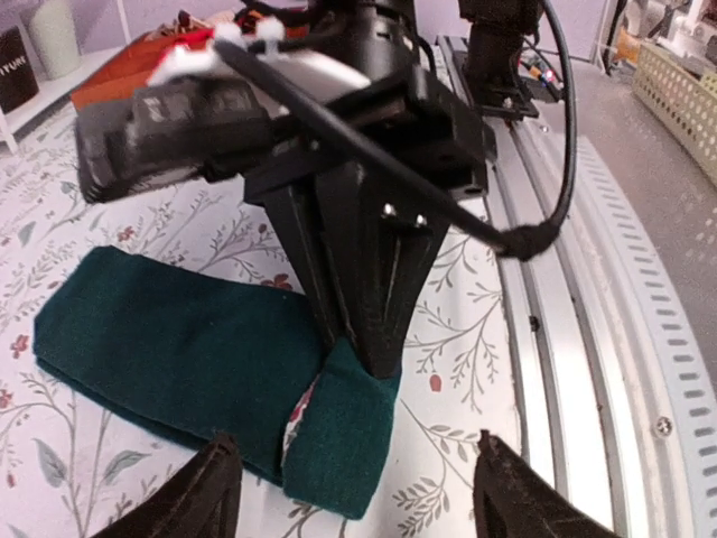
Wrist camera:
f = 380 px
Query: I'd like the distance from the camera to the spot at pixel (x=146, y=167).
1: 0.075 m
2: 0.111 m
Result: 1: 0.075 m
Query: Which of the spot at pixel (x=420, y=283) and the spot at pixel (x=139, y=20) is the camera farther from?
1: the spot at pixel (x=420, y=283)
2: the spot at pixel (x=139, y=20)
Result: 2: the spot at pixel (x=139, y=20)
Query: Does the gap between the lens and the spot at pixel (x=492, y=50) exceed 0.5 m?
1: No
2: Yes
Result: 1: No
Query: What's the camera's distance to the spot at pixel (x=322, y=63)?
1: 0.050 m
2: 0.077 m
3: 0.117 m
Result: 3: 0.117 m
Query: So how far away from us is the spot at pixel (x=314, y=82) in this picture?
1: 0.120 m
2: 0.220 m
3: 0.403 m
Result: 1: 0.120 m
